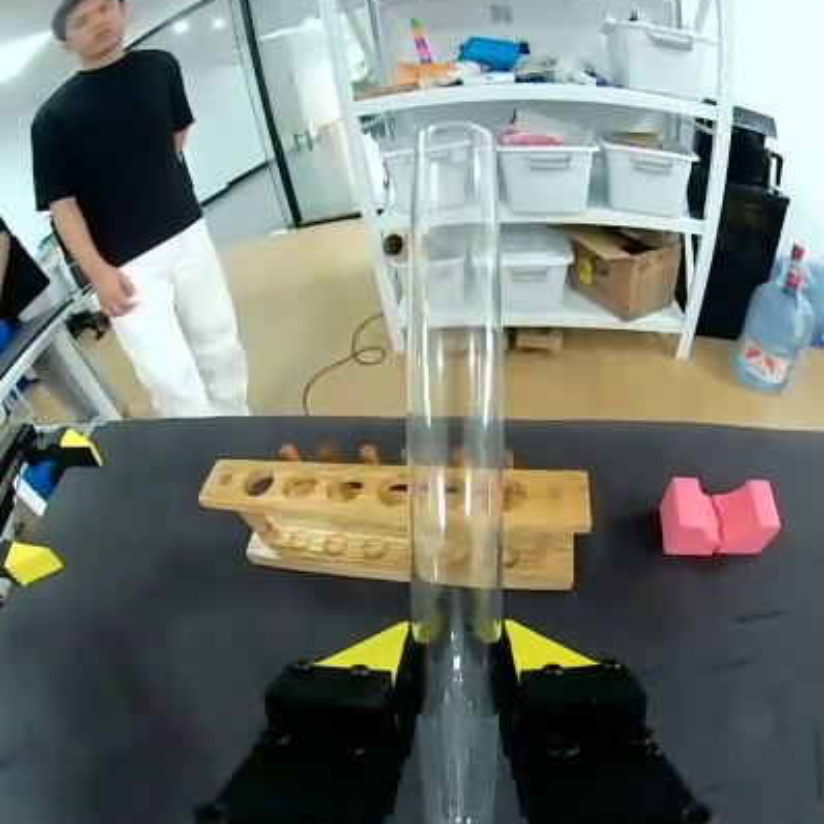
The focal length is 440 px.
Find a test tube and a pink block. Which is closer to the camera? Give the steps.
Test tube: at (458, 502), depth ≈ 9.3 cm
Pink block: at (688, 512), depth ≈ 26.6 cm
Depths: 9.3 < 26.6
Closer to the camera: test tube
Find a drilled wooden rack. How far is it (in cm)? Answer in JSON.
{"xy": [334, 518], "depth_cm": 23.8}
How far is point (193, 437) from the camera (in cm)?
40.0
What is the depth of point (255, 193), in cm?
303.3
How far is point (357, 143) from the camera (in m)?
1.034
